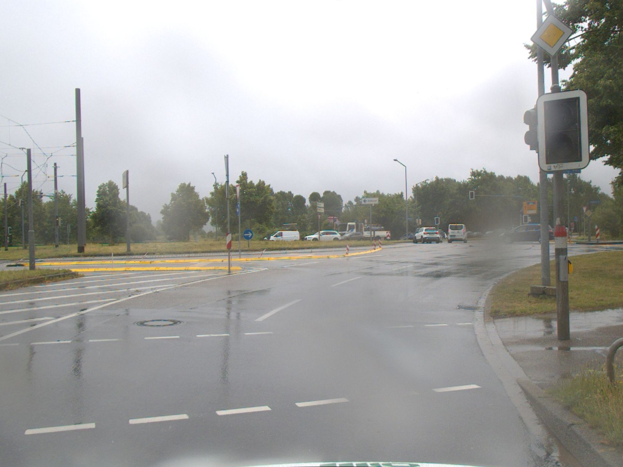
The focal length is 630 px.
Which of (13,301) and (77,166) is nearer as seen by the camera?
(13,301)

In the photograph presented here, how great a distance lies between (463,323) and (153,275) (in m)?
11.9

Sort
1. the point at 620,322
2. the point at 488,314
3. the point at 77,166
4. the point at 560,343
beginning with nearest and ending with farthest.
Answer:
the point at 560,343 → the point at 620,322 → the point at 488,314 → the point at 77,166

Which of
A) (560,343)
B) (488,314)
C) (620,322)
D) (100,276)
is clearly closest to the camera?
(560,343)

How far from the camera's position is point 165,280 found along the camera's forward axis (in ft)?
59.0

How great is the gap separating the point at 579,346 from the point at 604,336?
28.5 inches

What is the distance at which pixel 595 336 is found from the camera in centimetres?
838

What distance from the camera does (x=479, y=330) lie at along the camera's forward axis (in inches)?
376

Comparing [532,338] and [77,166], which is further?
[77,166]

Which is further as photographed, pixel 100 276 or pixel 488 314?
pixel 100 276

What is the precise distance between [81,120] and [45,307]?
2528 cm

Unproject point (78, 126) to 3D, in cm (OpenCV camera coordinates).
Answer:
(-1264, -556, 3471)

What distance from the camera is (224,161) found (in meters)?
20.8

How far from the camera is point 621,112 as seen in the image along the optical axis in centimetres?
1618

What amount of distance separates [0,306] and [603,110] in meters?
14.5

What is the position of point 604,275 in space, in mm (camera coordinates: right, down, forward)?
(8338, 1142, 17618)

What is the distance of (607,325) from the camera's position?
365 inches

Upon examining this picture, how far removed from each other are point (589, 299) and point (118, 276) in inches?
529

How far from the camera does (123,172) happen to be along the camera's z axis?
3284cm

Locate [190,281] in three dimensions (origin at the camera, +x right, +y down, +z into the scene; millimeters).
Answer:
(-3358, 1270, 17642)

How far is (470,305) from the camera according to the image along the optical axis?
12637mm

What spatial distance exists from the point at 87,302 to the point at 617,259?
772 inches

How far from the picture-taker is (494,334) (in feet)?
29.8
